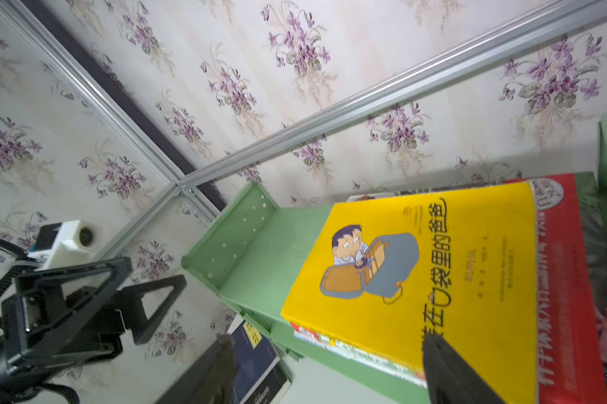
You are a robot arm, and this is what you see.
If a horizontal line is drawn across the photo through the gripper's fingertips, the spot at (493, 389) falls below it.
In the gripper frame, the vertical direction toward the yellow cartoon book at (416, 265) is down.
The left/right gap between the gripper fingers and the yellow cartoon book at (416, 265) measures 3.0 inches right.
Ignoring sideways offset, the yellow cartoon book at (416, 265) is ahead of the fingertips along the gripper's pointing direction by 4.5 inches.
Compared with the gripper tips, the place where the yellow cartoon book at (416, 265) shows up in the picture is higher.
